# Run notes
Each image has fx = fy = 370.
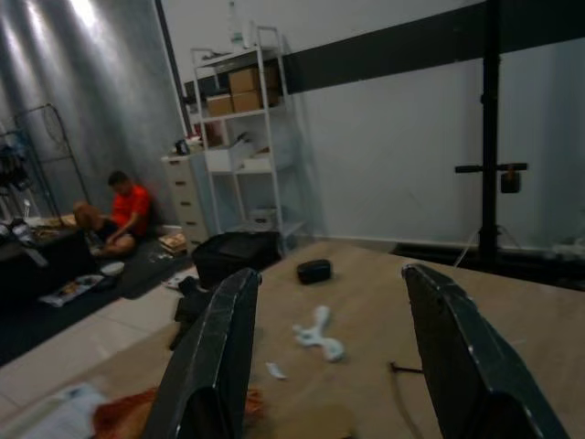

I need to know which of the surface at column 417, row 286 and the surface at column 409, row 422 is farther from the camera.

The surface at column 409, row 422

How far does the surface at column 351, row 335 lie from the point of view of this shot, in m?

~0.467 meters

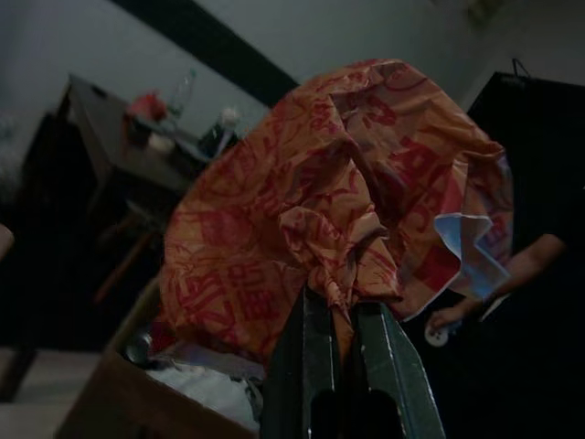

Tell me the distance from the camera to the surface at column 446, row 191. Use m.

~0.121 meters

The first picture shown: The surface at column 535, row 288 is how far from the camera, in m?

~0.504 meters

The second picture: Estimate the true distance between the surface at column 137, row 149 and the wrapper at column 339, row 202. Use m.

~0.967 meters

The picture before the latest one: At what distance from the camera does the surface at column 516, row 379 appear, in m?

~0.067 meters

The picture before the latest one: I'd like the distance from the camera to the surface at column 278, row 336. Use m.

~0.488 meters

